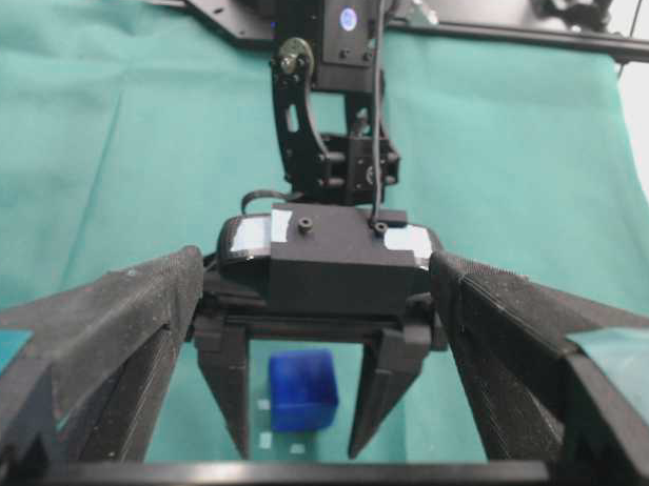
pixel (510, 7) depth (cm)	72
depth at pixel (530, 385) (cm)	11
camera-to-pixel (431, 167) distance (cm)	57
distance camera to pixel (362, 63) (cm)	31
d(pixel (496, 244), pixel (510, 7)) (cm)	33
